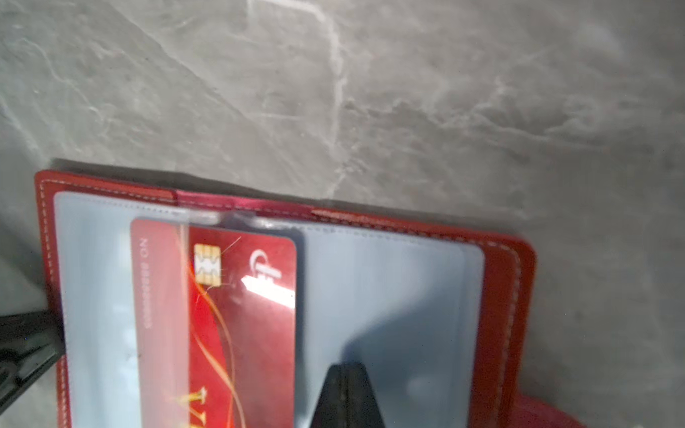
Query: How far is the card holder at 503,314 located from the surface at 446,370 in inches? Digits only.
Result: 0.8
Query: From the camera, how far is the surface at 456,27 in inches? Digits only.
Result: 3.1
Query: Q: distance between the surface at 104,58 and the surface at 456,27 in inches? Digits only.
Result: 4.2
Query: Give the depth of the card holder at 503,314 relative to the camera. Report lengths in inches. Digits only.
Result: 3.5
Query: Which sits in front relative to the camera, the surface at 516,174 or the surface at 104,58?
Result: surface at 516,174
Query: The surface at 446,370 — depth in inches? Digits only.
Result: 3.7
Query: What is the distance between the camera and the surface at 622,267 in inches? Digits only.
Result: 3.2
